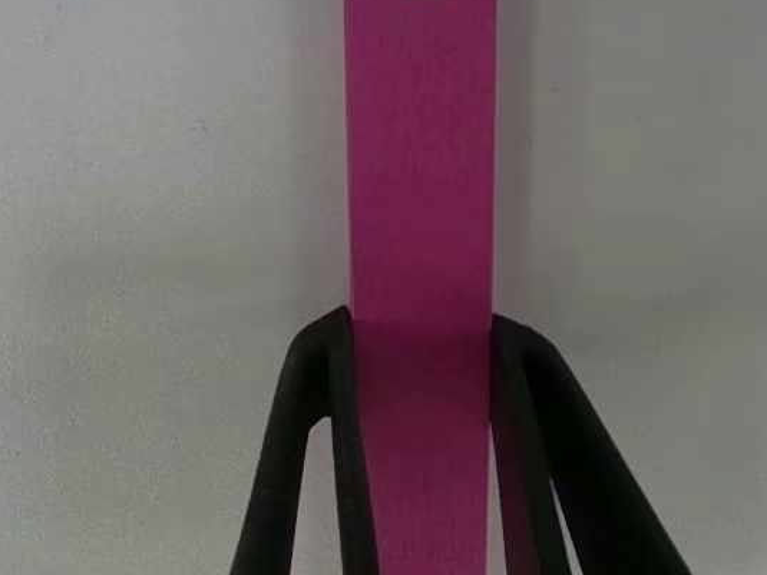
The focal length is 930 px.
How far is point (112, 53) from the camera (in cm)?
11.5
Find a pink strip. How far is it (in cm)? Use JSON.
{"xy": [419, 35], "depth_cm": 10.4}
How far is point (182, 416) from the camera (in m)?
0.128
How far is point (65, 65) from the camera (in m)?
0.115
